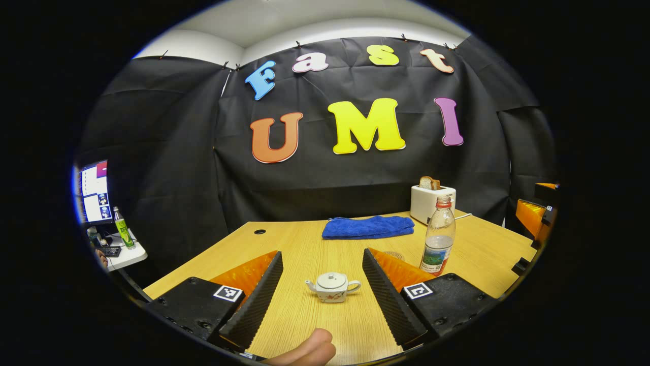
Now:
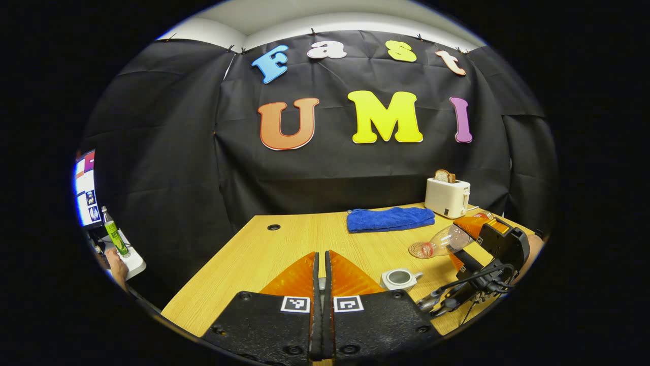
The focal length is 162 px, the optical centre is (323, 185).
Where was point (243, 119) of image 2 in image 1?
[238, 134]
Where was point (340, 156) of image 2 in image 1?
[322, 167]
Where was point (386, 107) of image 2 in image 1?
[365, 115]
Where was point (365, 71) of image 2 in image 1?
[346, 81]
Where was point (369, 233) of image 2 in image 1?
[341, 240]
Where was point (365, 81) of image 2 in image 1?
[345, 91]
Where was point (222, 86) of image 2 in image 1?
[220, 103]
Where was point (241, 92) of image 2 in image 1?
[236, 109]
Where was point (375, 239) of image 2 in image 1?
[344, 246]
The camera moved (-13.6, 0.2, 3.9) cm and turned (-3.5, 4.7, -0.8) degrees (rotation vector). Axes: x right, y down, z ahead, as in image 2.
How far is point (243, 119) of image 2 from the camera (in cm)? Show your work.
In image 1: (238, 134)
Lens distortion: too large to triangulate
Depth by eye ≈ 67.4 cm
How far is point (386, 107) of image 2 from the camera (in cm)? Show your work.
In image 1: (365, 115)
Lens distortion: too large to triangulate
Depth by eye ≈ 61.7 cm
